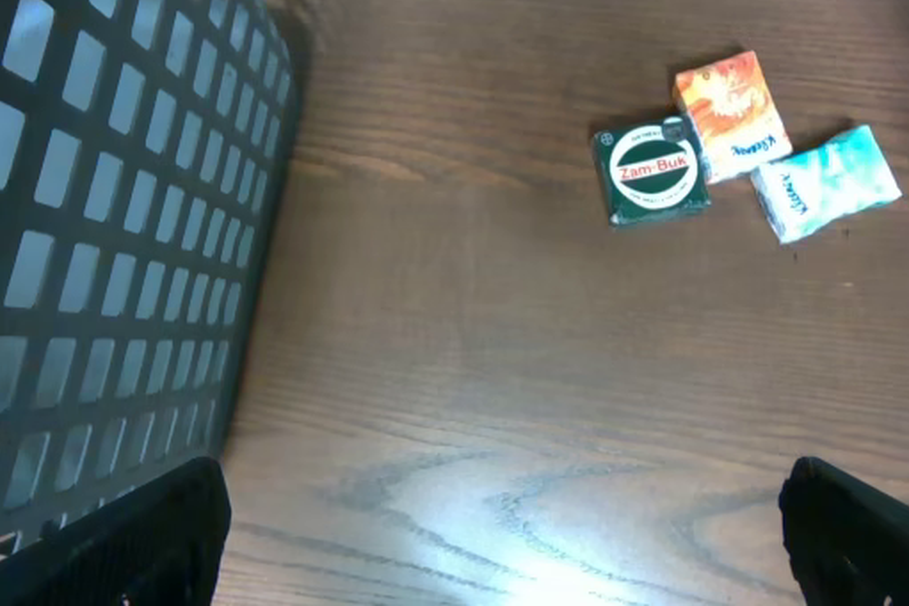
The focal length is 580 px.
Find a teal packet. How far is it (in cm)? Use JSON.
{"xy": [828, 182], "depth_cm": 35.4}
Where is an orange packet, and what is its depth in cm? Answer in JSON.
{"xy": [721, 91], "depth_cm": 37.2}
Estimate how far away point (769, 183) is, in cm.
36.4
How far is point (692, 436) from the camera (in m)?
0.374
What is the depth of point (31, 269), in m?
0.188
